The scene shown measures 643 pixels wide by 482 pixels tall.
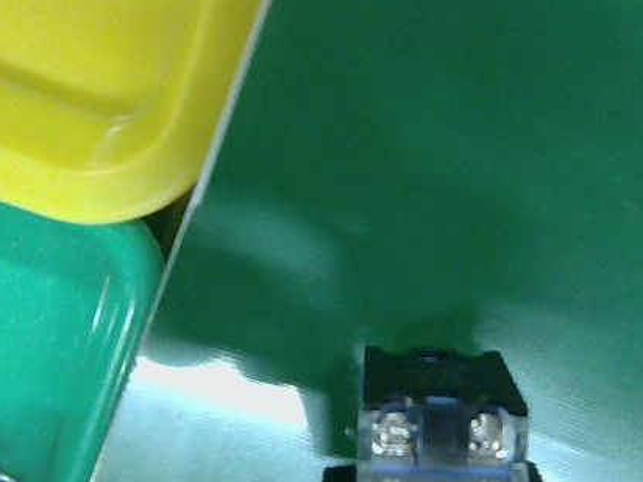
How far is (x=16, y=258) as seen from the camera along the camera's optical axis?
225mm

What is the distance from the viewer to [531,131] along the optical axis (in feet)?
0.485

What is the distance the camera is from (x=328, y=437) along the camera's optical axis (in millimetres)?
165

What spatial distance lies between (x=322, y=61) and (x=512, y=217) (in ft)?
0.168

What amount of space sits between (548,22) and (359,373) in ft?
0.275

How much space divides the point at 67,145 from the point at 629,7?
0.461 feet

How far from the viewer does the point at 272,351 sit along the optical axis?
0.523ft

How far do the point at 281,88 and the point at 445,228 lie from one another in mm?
45

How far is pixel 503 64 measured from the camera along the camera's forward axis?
14.5 centimetres

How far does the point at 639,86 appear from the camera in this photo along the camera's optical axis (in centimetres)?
14.5

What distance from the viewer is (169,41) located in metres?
0.208

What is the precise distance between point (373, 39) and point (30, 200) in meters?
0.102

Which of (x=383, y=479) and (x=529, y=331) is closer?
(x=383, y=479)

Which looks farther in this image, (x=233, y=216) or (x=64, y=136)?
(x=64, y=136)

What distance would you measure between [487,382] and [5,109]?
0.475 ft

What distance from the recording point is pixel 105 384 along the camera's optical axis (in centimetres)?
21.4

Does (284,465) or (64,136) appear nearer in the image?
(284,465)

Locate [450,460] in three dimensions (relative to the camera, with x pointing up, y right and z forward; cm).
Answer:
(-3.9, 2.3, 12.8)

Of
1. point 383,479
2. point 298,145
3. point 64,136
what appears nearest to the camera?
point 383,479

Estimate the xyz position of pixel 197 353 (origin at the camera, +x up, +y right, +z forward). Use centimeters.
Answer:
(-2.4, -2.7, 15.9)

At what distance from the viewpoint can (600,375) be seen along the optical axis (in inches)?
6.32

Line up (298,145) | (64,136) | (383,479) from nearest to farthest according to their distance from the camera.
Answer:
(383,479), (298,145), (64,136)

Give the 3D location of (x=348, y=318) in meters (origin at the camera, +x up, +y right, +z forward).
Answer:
(-0.017, 0.006, 0.158)
